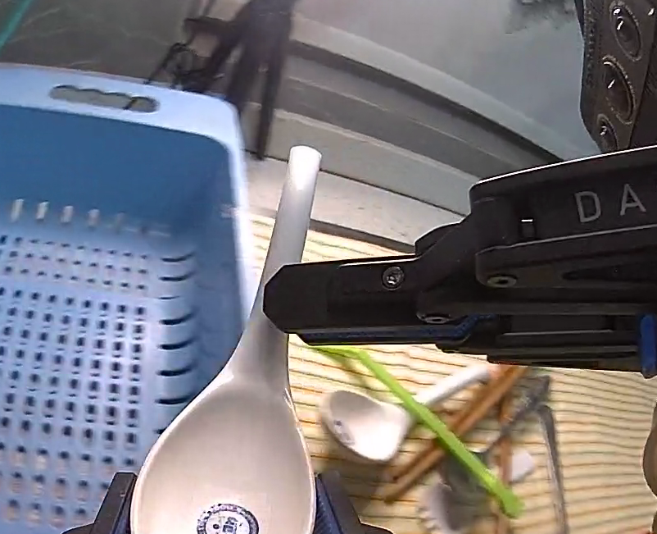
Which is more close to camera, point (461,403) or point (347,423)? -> point (347,423)
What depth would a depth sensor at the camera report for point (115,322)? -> 259 mm
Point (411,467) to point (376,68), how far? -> 426 mm
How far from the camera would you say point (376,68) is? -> 525 mm
